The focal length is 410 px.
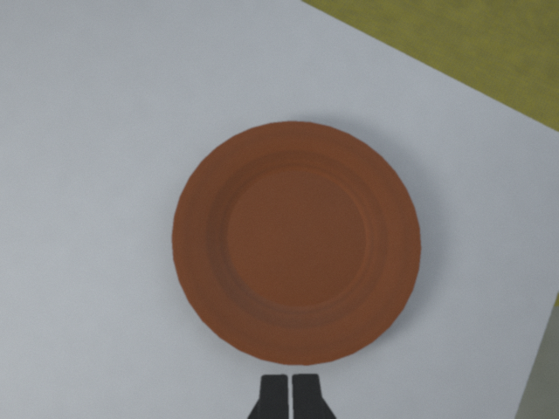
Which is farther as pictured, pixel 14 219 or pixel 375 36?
pixel 375 36

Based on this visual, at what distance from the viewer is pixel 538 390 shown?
74.2cm

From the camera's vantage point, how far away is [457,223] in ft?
1.298

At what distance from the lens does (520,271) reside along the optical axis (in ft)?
1.265

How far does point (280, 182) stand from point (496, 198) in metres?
0.215

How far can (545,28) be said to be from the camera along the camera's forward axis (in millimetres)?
1436

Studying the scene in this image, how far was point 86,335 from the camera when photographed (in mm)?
345

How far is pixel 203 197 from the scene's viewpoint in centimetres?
37.4

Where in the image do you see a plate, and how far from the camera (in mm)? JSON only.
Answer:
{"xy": [296, 243], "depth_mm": 376}

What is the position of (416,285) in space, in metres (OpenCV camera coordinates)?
(0.126, 0.069, 0.375)

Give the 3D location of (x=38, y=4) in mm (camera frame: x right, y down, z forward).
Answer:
(-258, -219, 438)

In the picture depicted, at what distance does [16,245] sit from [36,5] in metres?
0.263

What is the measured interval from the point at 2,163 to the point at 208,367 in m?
0.270

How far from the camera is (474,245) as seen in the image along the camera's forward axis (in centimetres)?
39.0

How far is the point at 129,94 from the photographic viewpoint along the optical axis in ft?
1.356

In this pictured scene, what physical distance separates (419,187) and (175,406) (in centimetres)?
29.8

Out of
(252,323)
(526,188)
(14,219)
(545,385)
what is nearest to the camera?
(252,323)

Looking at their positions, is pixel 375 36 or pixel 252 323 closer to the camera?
pixel 252 323
